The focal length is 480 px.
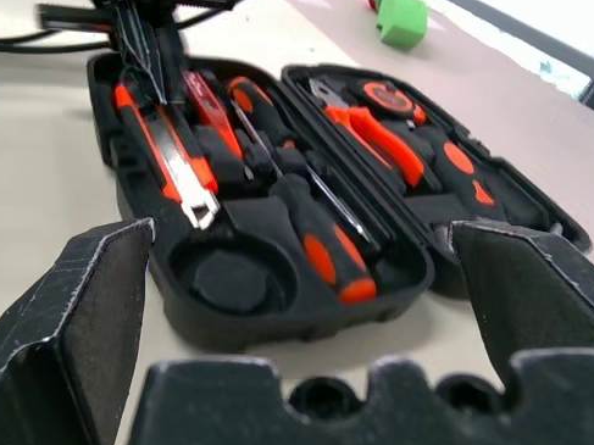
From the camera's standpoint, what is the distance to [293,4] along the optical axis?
65.2 centimetres

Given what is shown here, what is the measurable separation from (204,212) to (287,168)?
7.5cm

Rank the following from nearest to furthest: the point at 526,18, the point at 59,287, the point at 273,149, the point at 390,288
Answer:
the point at 59,287
the point at 390,288
the point at 273,149
the point at 526,18

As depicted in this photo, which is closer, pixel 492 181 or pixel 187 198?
pixel 187 198

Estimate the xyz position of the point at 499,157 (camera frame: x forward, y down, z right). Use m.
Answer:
(0.374, -0.049, 0.154)

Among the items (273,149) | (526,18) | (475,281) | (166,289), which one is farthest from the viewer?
(526,18)

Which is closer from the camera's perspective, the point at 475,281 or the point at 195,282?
the point at 475,281

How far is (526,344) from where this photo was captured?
0.08 m

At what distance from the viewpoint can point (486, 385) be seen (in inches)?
2.03

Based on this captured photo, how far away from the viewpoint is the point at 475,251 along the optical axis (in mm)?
94

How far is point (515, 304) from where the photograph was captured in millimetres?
80

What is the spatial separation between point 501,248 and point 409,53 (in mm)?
591

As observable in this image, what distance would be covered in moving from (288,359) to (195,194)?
94 millimetres

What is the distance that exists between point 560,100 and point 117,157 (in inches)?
24.14

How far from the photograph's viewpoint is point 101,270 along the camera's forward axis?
0.232ft

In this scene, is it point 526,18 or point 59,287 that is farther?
point 526,18

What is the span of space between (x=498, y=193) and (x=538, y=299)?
0.947ft

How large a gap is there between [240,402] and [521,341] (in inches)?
2.04

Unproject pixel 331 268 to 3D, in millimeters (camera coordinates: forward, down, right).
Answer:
(232, 22, 16)

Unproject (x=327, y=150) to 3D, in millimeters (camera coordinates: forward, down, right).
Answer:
(318, -47, 20)

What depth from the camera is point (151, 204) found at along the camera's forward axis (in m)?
0.23

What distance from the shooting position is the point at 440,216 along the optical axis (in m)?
0.30

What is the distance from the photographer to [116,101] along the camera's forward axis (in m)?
0.28
